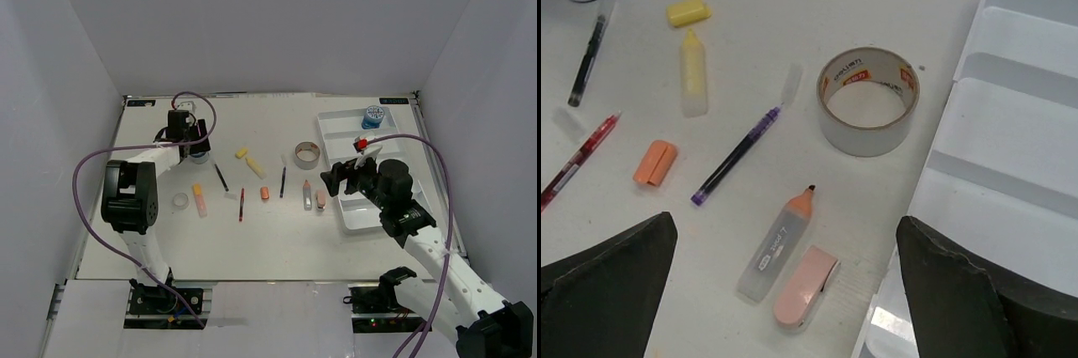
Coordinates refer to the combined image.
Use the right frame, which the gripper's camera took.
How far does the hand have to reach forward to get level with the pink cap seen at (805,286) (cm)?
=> 4.6cm.
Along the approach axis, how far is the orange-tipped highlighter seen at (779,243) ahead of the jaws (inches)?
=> 3.5in.
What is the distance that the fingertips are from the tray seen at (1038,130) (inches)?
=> 11.9in.
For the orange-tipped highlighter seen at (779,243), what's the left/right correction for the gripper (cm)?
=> Left 1.3cm.
